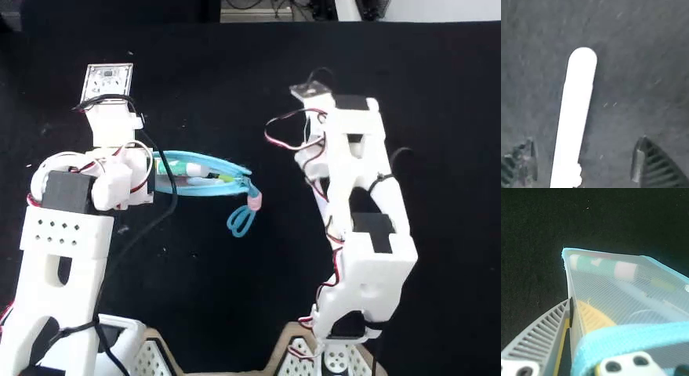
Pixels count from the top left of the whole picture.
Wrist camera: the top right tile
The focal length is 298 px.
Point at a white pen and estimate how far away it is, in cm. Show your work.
Location: (569, 153)
Opposite edges: (554, 154), (579, 157)
Span in pixels = sqrt((579 - 554)**2 + (157 - 154)**2) = 25 px
True span ~ 1.3 cm
Distance = focal length * true span / span in pixels = 298 * 1.3 / 25 = 15.5 cm
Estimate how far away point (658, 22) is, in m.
0.124
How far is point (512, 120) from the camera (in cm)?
15.3
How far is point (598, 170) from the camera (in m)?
0.168
